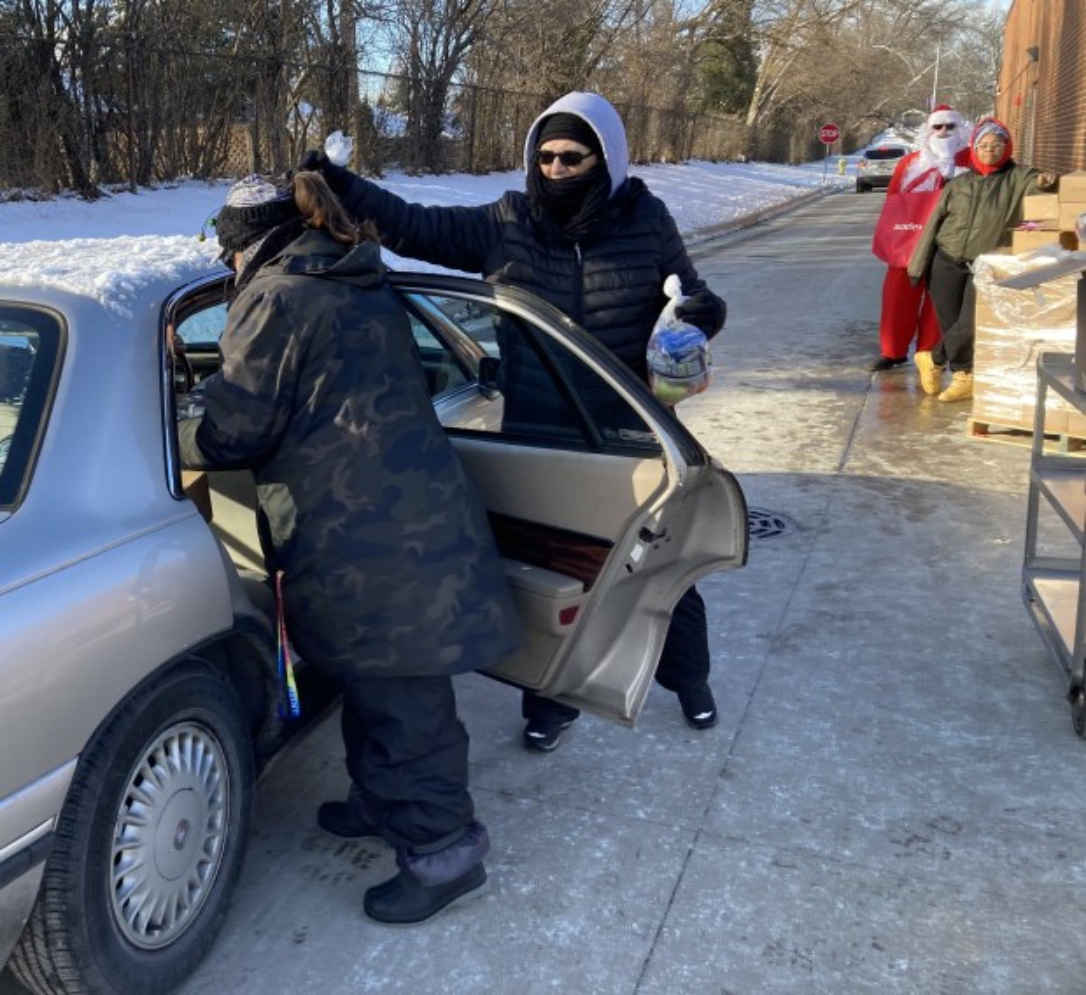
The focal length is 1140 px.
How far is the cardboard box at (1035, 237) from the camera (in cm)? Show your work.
Edge pixels: (1010, 246), (1059, 235)
Physical size ≈ 28.0 cm
Size in pixels = √((1059 − 1010)² + (246 − 235)²) = 50 px
Distance = focal length × physical size ÷ size in pixels = 1140 × 28.0 ÷ 50 = 638.4 cm
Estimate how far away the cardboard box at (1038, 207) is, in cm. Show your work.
Edge pixels: (1022, 207), (1059, 207)
Physical size ≈ 20.8 cm
Size in pixels = 1059 − 1022 = 37 px
Distance = focal length × physical size ÷ size in pixels = 1140 × 20.8 ÷ 37 = 640.9 cm
